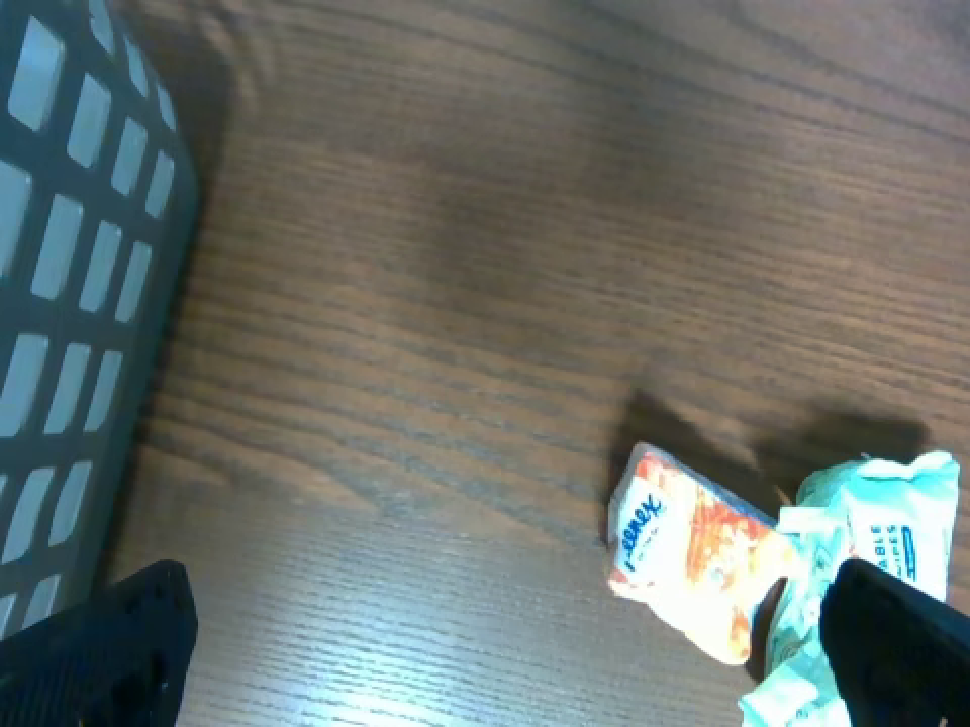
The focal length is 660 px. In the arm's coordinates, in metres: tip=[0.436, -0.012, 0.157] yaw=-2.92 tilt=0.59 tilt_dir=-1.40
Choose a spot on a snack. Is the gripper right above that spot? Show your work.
Snack: at (706, 556)
Spot straight below the gripper: (488, 506)
Offset right in the picture ≈ 0.071 m
Offset up in the picture ≈ -0.012 m
Picture right, in the arm's axes = (cos(yaw), sin(yaw)) = (cos(-2.92), sin(-2.92)) = (-0.976, -0.220)
Picture up, in the arm's axes = (-sin(yaw), cos(yaw)) = (0.220, -0.976)
Move = offset right × picture right + offset up × picture up = 0.071 × (-0.976, -0.220) + (-0.012) × (0.220, -0.976) = (-0.072, -0.004) m
New position = tip + move = (0.436, -0.012) + (-0.072, -0.004) = (0.364, -0.016) m
Length of the move = √((-0.072)² + (-0.004)²) = 0.072 m
Lined up (within 0.02 m)? 0.072 ≥ 0.02, so no
